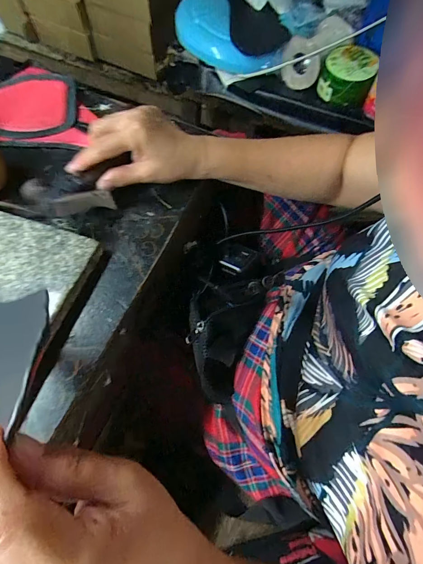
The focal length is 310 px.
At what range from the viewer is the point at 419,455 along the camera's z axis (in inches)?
7.02

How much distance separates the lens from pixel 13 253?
0.316 metres

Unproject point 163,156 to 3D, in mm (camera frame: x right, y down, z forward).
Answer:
(-50, -131, 327)

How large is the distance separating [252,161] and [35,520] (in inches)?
14.00

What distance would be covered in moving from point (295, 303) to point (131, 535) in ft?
0.890

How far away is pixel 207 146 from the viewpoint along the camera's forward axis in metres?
0.353

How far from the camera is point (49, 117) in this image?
1.370ft

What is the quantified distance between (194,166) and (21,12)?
1036 mm

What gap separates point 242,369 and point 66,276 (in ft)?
0.716

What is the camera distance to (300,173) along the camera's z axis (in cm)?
38.3

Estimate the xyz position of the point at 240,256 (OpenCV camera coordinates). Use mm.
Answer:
(40, -36, 431)

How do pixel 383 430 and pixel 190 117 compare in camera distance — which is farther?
pixel 190 117

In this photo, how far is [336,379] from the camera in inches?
9.84

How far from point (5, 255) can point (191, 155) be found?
218 millimetres

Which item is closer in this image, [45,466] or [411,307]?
[45,466]

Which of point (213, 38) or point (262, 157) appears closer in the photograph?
point (262, 157)

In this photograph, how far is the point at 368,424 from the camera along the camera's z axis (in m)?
0.212

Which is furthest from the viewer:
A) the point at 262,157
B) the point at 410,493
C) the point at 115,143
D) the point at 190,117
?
the point at 190,117

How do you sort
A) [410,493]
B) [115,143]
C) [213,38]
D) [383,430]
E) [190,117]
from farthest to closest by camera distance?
[190,117] > [213,38] > [115,143] > [383,430] > [410,493]

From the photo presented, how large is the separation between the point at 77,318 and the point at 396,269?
28.5 cm

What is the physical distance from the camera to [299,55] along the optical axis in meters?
0.589

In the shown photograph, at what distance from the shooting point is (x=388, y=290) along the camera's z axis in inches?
9.52

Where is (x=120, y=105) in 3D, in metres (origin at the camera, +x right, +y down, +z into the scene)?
(-0.130, -0.253, 0.448)
